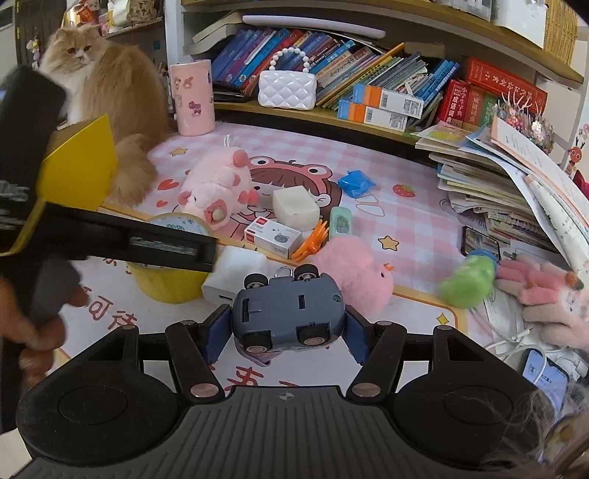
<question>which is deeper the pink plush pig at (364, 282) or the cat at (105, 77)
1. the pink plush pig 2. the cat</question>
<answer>2. the cat</answer>
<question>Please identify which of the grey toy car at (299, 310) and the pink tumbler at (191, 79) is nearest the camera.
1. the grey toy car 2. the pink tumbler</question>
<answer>1. the grey toy car</answer>
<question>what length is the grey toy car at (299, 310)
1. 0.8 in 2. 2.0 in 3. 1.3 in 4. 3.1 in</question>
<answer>2. 2.0 in</answer>
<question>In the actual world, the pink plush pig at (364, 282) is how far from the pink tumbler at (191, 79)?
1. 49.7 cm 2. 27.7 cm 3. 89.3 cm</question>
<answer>1. 49.7 cm</answer>
